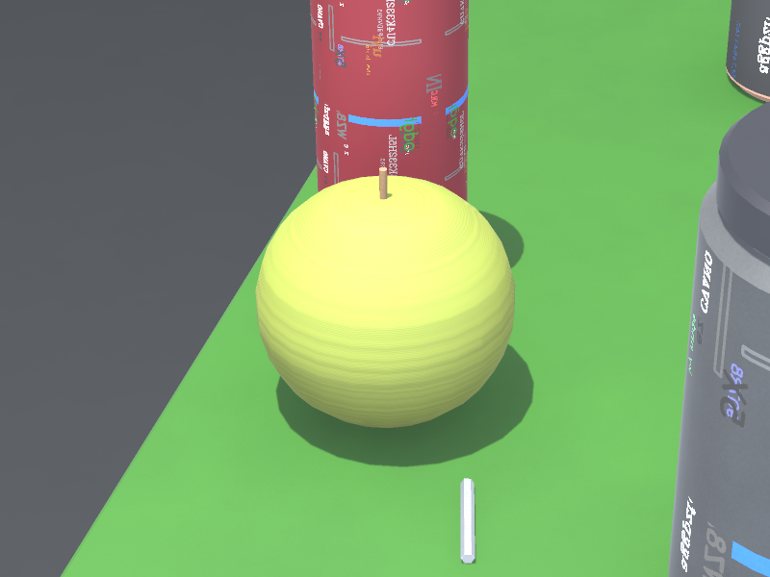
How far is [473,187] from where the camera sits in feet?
2.46

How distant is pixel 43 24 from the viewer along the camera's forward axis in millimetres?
2316

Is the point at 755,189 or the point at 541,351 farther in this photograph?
the point at 541,351

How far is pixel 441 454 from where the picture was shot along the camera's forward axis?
605 mm

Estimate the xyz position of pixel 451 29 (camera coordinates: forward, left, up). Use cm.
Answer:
(61.7, -2.2, 8.5)

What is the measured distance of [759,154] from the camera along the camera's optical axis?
0.47 meters

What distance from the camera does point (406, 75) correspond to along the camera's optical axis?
0.62m

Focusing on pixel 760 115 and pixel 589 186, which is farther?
pixel 589 186

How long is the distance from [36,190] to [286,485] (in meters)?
1.43

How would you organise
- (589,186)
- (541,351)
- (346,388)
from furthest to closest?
(589,186) → (541,351) → (346,388)

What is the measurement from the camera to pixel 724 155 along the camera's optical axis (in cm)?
46.8

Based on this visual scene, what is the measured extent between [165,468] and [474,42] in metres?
0.33

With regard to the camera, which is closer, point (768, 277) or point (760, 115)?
point (768, 277)

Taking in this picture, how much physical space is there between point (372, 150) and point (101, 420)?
104.3cm

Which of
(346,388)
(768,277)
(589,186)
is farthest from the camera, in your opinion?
(589,186)

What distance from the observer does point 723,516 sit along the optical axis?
1.620ft

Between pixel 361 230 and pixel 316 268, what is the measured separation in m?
0.02

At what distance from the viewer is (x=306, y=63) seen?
221.2cm

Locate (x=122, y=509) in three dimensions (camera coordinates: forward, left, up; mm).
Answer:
(584, 82, -69)

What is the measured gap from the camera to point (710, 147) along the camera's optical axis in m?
0.77

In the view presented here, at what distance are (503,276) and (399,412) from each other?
5.4cm

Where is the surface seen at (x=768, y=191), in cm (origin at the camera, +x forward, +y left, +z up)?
(45.0, -9.2, 2.3)

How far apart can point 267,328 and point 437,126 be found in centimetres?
9.4
